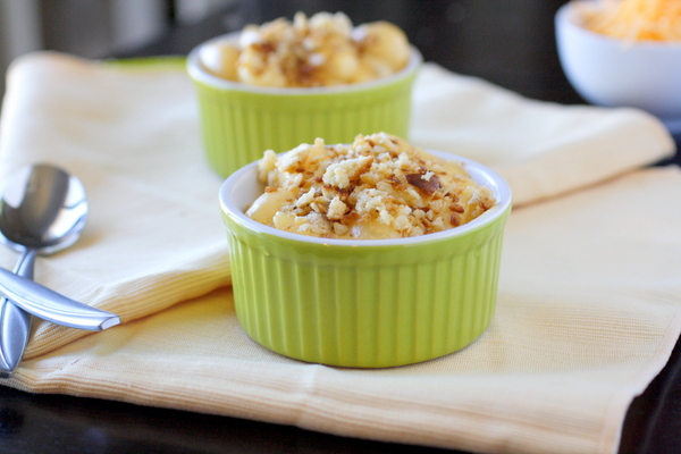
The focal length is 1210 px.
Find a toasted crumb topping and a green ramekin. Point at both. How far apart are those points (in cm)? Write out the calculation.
Toasted crumb topping: at (364, 190), depth ≈ 38.5 cm
Green ramekin: at (363, 284), depth ≈ 36.6 cm
Difference in the image plane ≈ 2.9 cm
Depth difference = 38.5 - 36.6 = 1.9 cm
Distance = √(difference in the image plane² + depth difference²) = √(2.9² + 1.9²) = 3.5 cm
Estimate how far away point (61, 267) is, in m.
0.438
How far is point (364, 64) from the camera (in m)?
0.528
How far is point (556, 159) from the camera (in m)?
0.513
